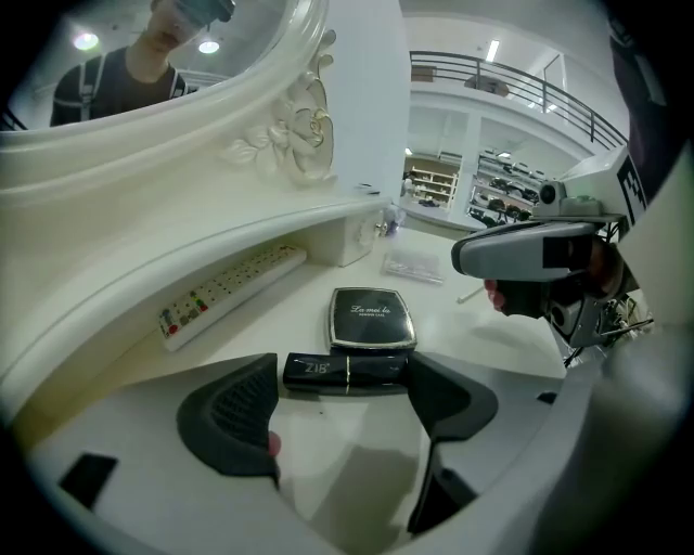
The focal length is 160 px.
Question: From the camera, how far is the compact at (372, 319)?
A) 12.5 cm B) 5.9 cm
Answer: A

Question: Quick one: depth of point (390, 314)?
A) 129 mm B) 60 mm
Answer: A

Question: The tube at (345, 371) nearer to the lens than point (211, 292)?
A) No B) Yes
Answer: B

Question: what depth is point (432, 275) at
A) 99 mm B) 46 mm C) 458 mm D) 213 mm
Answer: D

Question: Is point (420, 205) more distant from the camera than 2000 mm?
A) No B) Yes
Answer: A

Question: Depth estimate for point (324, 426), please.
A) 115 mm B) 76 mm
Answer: B

